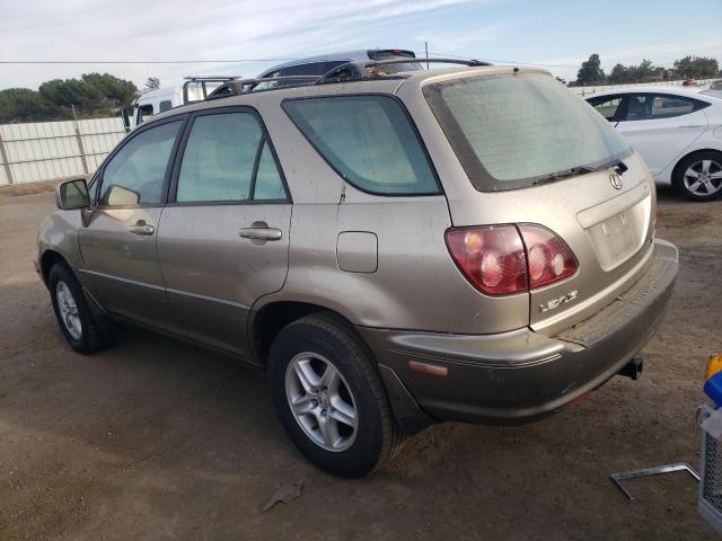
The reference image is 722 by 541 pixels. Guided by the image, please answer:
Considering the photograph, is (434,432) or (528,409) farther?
(434,432)

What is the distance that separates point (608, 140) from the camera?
293cm

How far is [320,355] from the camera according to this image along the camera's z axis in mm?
2574

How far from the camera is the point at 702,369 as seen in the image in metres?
3.44

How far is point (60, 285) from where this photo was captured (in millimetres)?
4648

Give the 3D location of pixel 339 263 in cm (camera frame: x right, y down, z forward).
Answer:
(-9, -3, 241)

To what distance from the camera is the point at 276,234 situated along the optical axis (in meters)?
2.66

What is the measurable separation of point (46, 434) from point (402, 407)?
232 cm

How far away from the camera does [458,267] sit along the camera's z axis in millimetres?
2100

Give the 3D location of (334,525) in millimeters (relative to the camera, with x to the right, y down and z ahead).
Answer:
(-113, 1088, 2461)

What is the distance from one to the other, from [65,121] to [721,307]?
993 inches

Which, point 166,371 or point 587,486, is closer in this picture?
point 587,486

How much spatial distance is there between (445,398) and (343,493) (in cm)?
79

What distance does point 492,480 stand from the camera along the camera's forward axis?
265 centimetres

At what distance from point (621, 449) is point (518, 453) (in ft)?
1.58

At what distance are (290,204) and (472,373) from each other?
1.12 m

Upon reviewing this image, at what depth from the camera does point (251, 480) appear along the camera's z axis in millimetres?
2816

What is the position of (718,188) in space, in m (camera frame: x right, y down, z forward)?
(4.74, -1.09, 7.67)

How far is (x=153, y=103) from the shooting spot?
45.4 feet

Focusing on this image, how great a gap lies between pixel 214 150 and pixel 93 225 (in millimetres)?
1376

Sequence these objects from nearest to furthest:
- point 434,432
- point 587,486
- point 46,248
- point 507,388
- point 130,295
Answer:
point 507,388
point 587,486
point 434,432
point 130,295
point 46,248

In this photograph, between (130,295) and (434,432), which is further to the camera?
(130,295)

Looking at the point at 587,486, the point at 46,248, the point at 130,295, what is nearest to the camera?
the point at 587,486
